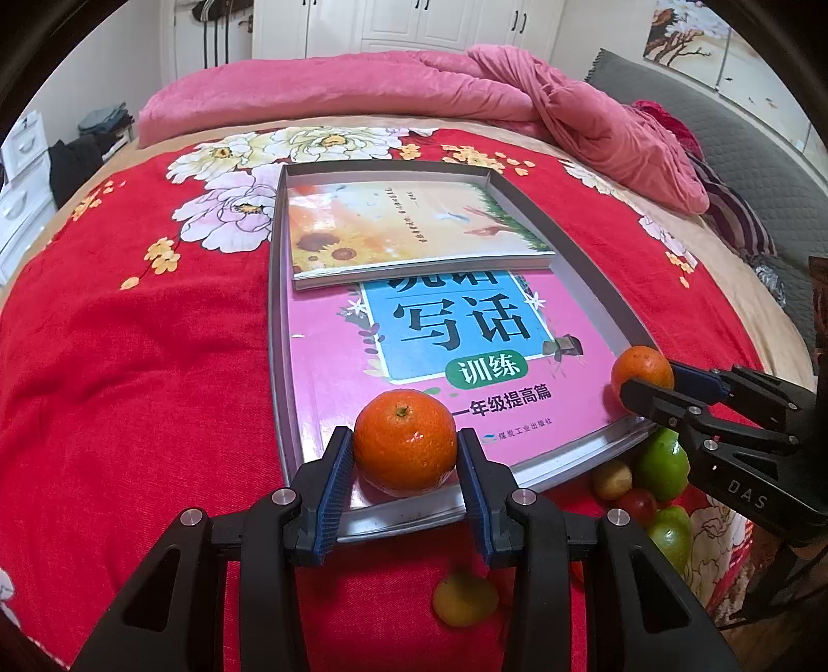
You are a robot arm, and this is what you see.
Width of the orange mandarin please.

roughly 3.6 cm

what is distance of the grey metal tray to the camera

roughly 15.1 cm

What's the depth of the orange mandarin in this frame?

roughly 10.0 cm

